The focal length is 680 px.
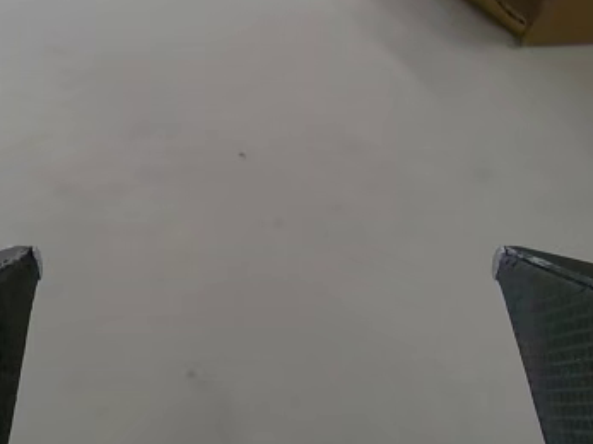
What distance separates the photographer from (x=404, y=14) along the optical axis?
214 millimetres

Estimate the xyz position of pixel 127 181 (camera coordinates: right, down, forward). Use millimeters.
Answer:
(-38, -9, 150)

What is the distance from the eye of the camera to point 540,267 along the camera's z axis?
0.317 feet

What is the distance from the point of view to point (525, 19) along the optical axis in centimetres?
21.8

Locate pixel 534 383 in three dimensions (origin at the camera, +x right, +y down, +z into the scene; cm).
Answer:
(3.2, 2.2, 9.8)

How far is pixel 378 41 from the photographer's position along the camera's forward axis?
0.204m

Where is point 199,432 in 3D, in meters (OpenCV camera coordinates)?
(-0.017, 0.037, 0.117)

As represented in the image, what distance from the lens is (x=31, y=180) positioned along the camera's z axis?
14.3 cm

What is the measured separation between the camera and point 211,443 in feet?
0.382

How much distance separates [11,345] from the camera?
0.084 meters

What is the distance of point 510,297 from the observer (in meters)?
0.106

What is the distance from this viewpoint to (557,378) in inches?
3.56

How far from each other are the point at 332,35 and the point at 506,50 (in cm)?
5.7
